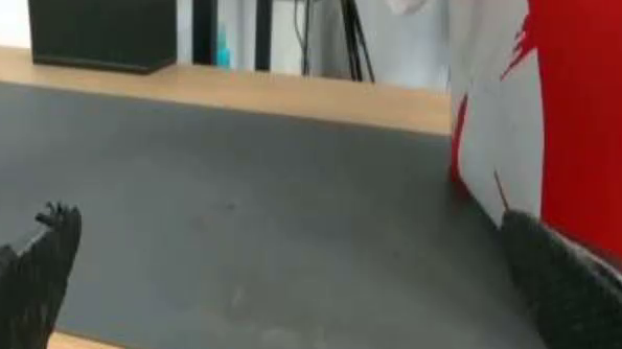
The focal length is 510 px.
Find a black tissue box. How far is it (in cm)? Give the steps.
Location: (92, 26)
Endpoints: (30, 22), (175, 30)
Apparent size = sqrt((175 - 30)**2 + (30 - 22)**2) = 145 px
Physical size ~ 22.8 cm
Distance from the camera = focal length * physical size / apparent size = 510 * 22.8 / 145 = 80.2 cm
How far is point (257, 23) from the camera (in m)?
1.524
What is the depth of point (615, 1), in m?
0.205
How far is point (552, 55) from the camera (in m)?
0.236
